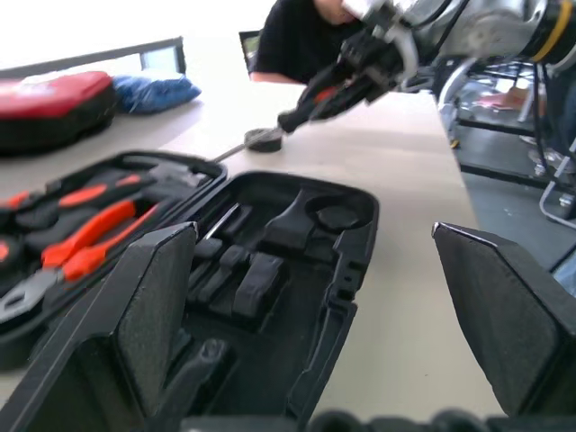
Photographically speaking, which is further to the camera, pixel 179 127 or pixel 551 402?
pixel 179 127

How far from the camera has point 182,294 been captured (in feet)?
0.30

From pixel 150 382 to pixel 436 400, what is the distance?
0.535 ft

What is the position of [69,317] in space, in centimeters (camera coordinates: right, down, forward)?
(-3.9, 1.8, 6.2)

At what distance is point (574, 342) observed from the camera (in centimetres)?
5.7

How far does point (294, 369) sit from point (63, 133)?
0.46m

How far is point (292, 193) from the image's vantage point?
0.34 m

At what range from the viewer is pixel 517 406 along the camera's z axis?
0.221ft

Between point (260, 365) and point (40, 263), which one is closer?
point (260, 365)

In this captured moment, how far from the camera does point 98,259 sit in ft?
0.76

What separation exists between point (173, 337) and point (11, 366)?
0.15m

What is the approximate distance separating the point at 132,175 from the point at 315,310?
238mm

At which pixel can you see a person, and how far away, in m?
(297, 40), 0.955 m

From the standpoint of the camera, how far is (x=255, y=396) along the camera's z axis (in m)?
0.17

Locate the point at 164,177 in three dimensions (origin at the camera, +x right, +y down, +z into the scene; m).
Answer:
(-0.122, -0.038, 0.347)

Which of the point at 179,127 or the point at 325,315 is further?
the point at 179,127

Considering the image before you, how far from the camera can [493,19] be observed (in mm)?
329

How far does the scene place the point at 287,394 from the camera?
0.17 m
